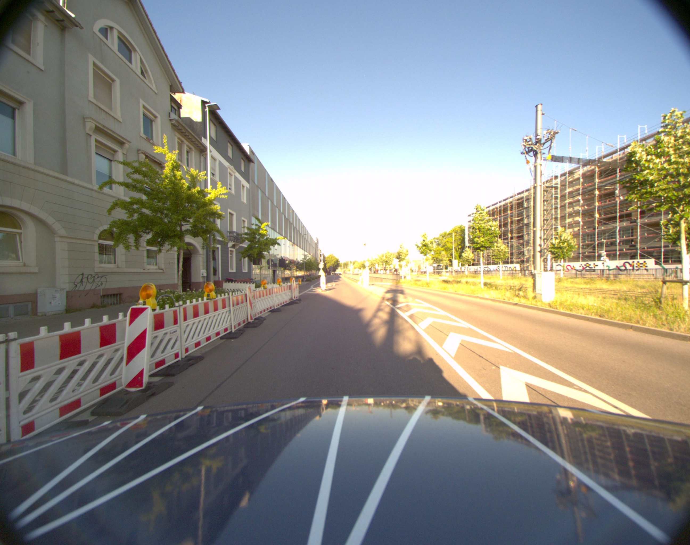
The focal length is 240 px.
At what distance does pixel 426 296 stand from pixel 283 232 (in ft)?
122

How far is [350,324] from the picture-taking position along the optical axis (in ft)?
25.9

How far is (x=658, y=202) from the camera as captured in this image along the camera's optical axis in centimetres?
767

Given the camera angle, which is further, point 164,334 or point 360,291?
point 360,291

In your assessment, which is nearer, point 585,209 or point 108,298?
point 108,298

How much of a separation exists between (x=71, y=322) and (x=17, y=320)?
157cm

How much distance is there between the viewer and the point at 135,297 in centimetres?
1236

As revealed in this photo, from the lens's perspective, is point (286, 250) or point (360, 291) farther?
point (286, 250)

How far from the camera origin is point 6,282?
769 centimetres

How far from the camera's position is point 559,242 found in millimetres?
27152

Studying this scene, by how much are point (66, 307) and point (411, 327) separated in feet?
41.8

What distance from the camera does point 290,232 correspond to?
55413 millimetres

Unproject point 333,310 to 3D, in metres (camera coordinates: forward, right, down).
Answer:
(10.85, -0.56, 1.58)

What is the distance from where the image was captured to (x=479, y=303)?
11744 millimetres

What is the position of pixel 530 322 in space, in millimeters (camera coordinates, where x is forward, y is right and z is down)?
(7328, 5577, 1421)

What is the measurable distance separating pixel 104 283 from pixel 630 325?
18.6 metres

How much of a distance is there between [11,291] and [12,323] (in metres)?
1.03

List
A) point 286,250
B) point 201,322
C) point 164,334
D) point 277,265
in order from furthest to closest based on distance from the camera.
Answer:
point 286,250, point 277,265, point 201,322, point 164,334

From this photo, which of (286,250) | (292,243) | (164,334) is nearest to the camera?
(164,334)

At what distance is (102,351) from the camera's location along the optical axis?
9.59 ft

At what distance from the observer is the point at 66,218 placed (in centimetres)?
928

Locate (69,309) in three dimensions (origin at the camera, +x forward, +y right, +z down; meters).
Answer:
(9.32, -10.64, 1.30)

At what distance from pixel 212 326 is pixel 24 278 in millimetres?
8375
